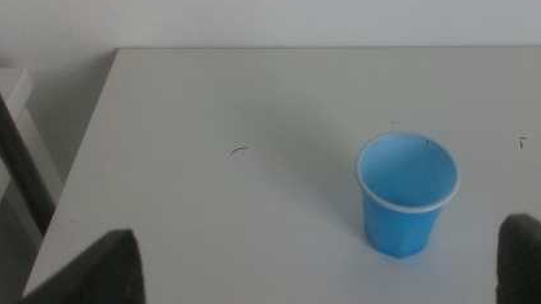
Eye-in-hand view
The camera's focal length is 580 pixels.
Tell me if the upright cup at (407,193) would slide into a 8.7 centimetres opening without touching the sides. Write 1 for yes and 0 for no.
1
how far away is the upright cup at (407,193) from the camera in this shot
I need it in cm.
approximately 46 centimetres
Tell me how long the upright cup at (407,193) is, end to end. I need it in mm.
approximately 90 millimetres
